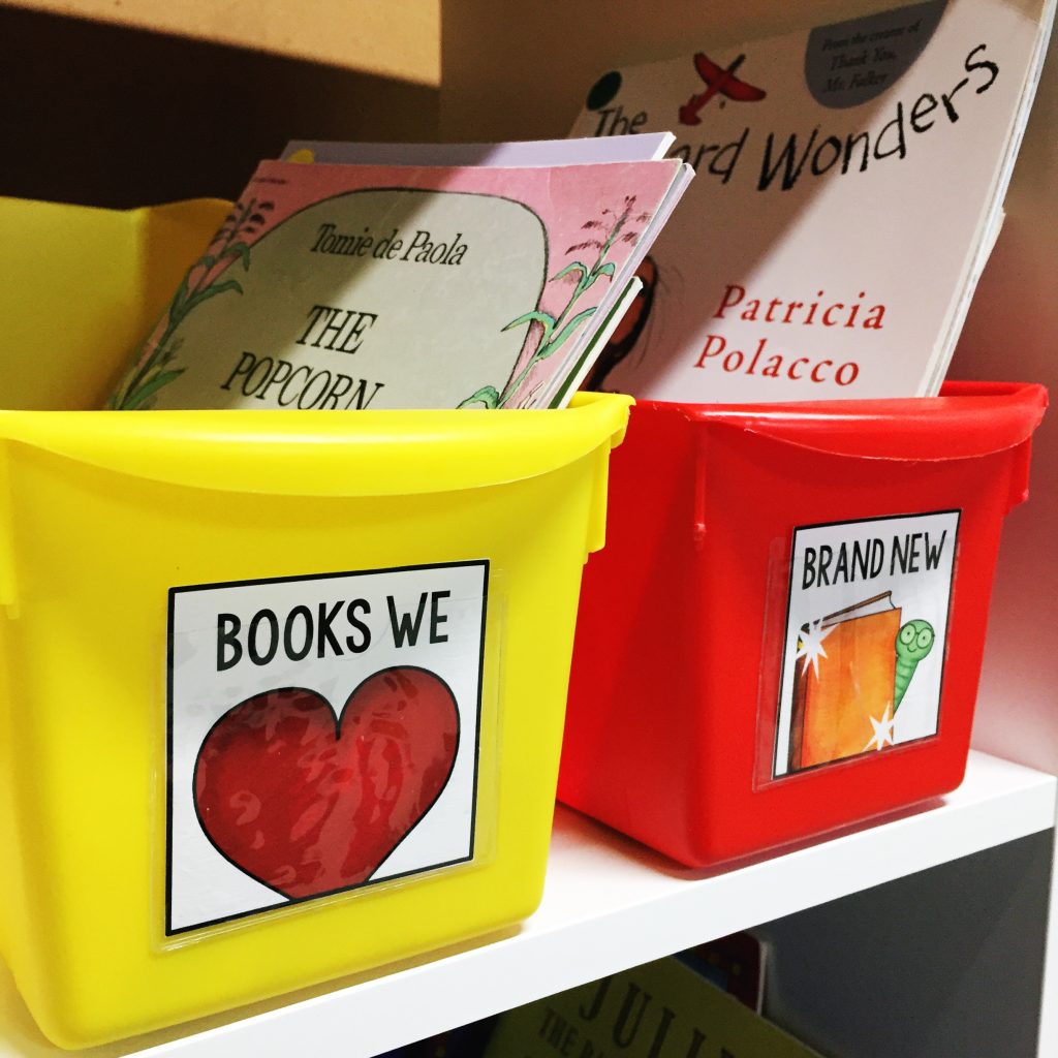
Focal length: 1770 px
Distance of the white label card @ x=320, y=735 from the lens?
57.0 cm.
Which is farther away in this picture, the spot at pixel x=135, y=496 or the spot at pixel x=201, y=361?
The spot at pixel x=201, y=361.
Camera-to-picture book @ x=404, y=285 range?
73.9 cm.
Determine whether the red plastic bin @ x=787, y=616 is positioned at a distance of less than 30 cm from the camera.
No.
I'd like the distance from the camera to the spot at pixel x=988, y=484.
71.0 cm.
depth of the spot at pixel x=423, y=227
75.4 cm.
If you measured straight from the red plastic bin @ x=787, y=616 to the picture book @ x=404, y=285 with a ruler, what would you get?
21.7 cm.
